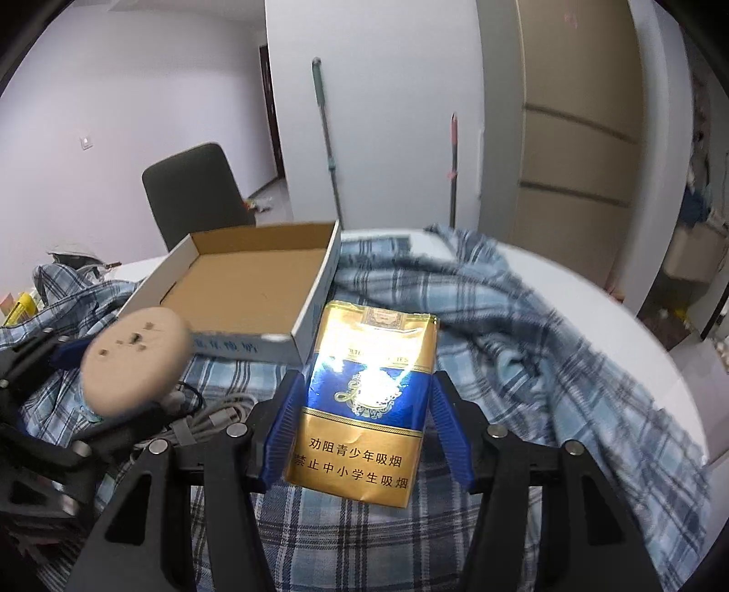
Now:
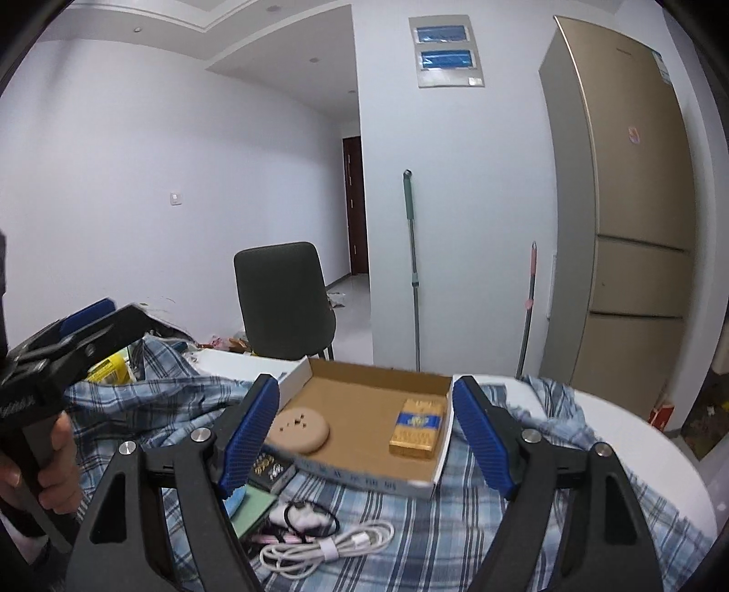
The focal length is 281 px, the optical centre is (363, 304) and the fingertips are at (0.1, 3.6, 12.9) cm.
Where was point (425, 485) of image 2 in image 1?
[282, 338]
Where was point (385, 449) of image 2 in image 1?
[260, 311]
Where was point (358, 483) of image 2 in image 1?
[222, 350]
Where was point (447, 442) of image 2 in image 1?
[322, 288]
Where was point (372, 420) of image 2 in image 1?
[253, 285]
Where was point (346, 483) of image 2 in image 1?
[214, 354]
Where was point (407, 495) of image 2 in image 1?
[276, 360]
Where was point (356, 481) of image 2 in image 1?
[218, 347]
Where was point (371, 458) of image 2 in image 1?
[242, 320]
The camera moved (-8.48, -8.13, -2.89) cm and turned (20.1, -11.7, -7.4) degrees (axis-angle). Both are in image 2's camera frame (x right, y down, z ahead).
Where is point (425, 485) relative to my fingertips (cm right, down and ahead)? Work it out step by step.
In image 1: (282, 338)
Lens distortion: too large to triangulate
Depth ≈ 22.1 cm
Right of the camera ≈ 5.9 cm
Down from the camera ≈ 17.2 cm
Offset = (right, down, depth) − fingertips = (5.9, 17.2, 22.1) − (0.1, 3.6, 12.9) = (5.8, 13.6, 9.2) cm
If I closed now, would that point be between the fingertips? no
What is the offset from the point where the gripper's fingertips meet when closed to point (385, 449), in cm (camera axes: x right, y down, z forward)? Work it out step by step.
In image 1: (260, 311)
Lens distortion: too large to triangulate
Depth ≈ 31.1 cm
Right of the camera ≈ 2.8 cm
Down from the camera ≈ 17.8 cm
Offset = (right, down, depth) − fingertips = (2.8, 17.8, 31.1) − (0.1, 3.6, 12.9) = (2.7, 14.2, 18.2) cm
If I closed now, would that point be between the fingertips? no
